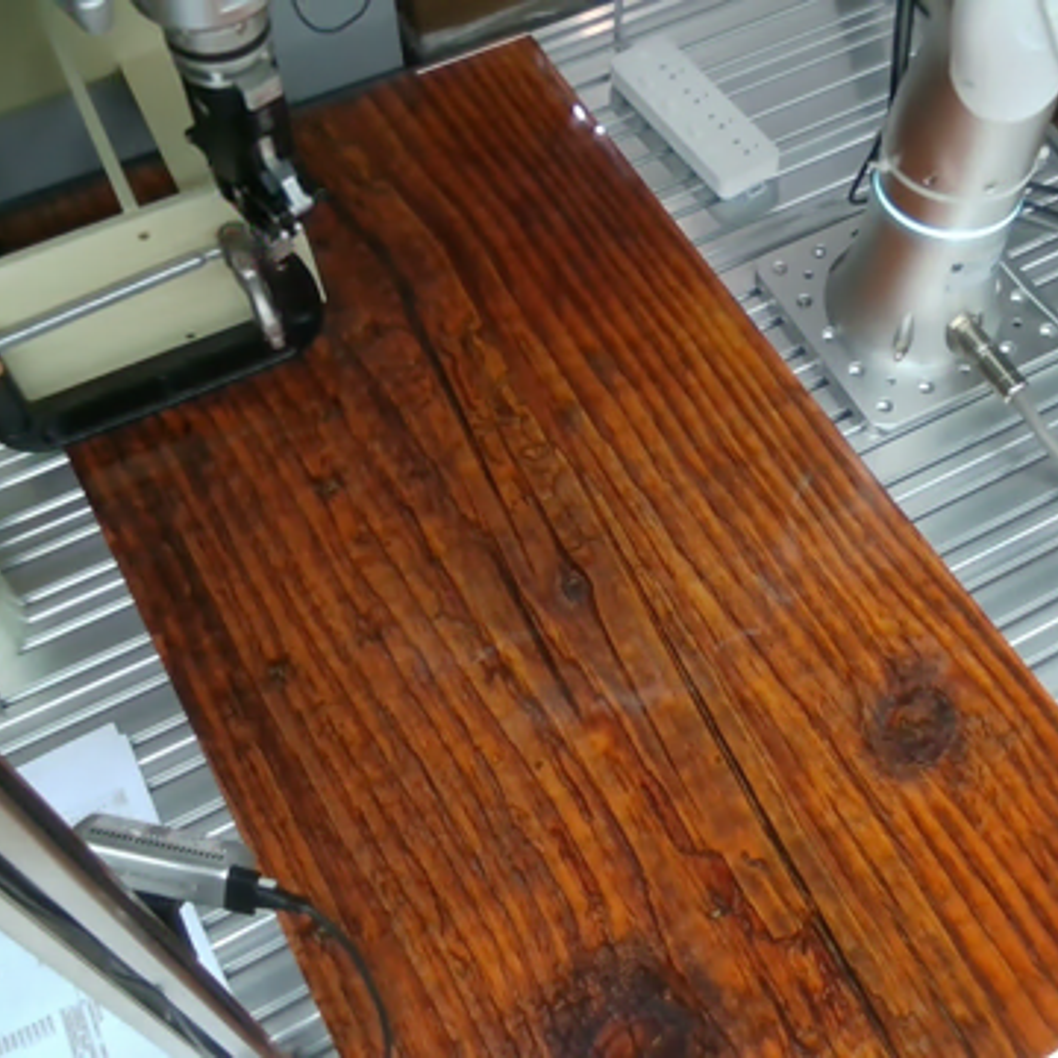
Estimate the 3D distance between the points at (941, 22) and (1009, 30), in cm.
5.5
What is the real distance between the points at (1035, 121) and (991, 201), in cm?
7.9
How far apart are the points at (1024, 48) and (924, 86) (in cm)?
9.3
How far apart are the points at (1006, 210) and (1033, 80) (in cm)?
14.9
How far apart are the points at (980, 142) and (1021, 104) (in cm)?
4.2
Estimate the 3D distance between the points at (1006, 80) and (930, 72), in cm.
6.2
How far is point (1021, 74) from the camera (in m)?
0.957
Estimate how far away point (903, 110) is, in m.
1.048
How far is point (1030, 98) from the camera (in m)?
0.983
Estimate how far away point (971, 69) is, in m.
0.954
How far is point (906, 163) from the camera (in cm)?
107.0
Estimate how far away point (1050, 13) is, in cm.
91.1
